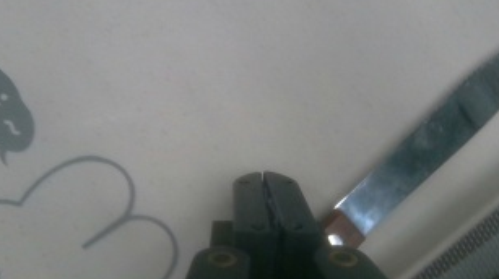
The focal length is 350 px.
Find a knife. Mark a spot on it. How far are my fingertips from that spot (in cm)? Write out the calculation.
Where the fingertips would meet: at (257, 203), depth: about 11.2 cm
Knife: at (447, 135), depth: about 12.1 cm
Ahead = object depth - fingertip depth = 12.1 - 11.2 = 0.9 cm
Right of the fingertips: about 6.7 cm
Down from the fingertips: about -2.3 cm
Distance = sqrt(ahead^2 + right^2 + down^2) = sqrt(0.9^2 + 6.7^2 + (-2.3)^2) = 7.1 cm
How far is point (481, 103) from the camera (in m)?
0.123
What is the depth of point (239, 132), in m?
0.115
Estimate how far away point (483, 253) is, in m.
0.098
